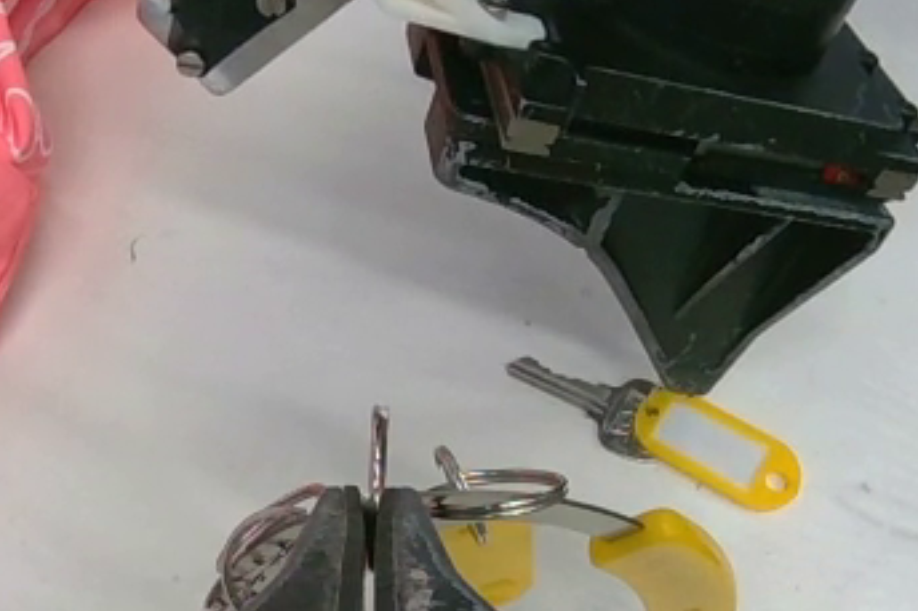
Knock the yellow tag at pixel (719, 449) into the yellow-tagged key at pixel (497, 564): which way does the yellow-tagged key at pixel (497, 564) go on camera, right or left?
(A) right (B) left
(B) left
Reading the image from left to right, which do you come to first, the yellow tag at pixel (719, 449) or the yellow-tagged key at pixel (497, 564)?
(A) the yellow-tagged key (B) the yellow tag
(A) the yellow-tagged key
